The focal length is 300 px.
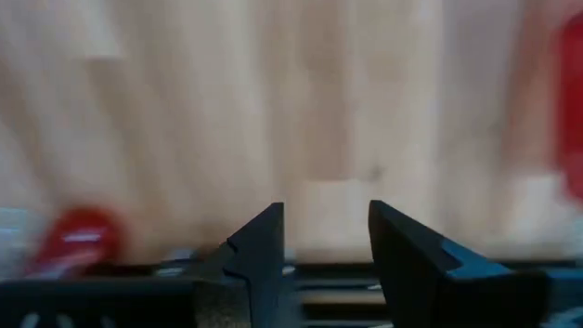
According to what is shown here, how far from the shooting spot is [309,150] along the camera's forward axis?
23.6cm

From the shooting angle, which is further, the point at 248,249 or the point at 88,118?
the point at 88,118

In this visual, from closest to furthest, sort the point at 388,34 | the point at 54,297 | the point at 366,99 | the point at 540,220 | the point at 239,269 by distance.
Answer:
the point at 54,297 < the point at 239,269 < the point at 388,34 < the point at 366,99 < the point at 540,220

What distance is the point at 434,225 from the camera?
25.1 cm

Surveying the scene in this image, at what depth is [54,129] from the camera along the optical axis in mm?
256

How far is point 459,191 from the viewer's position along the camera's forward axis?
0.770 ft

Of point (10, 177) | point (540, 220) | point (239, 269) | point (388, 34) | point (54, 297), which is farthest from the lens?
point (10, 177)

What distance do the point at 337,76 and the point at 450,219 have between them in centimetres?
15.2

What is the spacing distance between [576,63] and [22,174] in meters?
0.446

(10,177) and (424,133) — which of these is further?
(10,177)

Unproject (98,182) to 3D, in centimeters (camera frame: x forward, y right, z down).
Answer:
(27.6, -17.4, 1.7)

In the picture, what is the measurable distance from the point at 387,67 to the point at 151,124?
0.184m

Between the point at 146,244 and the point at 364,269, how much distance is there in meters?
0.214

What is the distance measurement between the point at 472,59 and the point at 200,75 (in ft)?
0.611

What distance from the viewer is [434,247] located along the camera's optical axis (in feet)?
0.226

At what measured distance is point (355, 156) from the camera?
9.17 inches

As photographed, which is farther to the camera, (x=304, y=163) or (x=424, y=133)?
(x=304, y=163)

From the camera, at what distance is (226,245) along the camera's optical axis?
0.072 m

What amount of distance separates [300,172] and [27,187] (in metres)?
0.262

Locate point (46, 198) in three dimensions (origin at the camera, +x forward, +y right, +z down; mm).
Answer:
(293, -234, 33)

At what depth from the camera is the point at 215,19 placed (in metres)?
0.201

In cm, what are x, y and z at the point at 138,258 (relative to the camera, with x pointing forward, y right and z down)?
(31.3, -15.7, 9.7)

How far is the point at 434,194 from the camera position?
0.238 meters
